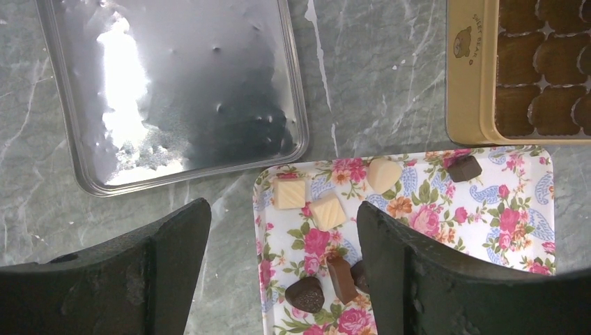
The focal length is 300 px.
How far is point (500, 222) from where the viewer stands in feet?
0.997

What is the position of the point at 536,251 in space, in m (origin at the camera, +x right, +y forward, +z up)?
(0.252, 0.310, -0.085)

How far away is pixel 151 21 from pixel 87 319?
247 millimetres

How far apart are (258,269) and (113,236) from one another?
0.406 ft

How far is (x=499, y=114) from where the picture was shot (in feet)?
0.838

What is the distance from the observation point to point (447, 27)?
290mm

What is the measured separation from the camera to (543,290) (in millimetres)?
41

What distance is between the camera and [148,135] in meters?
0.246

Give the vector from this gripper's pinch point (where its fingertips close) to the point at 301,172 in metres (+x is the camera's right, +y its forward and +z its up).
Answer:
(0.012, 0.117, 0.015)

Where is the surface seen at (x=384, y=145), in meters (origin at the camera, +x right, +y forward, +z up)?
(0.084, 0.283, 0.023)

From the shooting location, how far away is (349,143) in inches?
10.93

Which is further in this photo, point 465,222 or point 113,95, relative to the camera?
point 465,222

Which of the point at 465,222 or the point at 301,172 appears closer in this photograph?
the point at 301,172

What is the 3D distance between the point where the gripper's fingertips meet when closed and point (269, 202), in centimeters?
11.7

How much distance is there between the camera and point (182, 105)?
25.0cm

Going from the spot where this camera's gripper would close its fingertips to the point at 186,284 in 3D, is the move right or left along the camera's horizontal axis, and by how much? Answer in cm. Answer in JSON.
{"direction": "left", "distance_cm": 3.6}

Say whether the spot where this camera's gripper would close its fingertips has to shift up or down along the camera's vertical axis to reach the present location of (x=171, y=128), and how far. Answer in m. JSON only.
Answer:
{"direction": "up", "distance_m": 0.052}

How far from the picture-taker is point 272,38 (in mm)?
259

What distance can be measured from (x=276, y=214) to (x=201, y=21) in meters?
0.175

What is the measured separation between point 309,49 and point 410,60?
0.098 meters

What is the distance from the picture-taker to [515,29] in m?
0.251

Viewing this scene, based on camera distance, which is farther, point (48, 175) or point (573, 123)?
point (573, 123)

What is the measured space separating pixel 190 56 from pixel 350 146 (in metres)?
0.158

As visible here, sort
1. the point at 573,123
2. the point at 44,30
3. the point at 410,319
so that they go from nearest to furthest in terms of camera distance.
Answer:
the point at 410,319, the point at 44,30, the point at 573,123

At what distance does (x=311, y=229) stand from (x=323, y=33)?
17.6 cm

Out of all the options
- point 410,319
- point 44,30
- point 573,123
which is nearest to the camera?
point 410,319

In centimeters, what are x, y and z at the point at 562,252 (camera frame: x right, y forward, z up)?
(29.1, 32.3, -9.1)
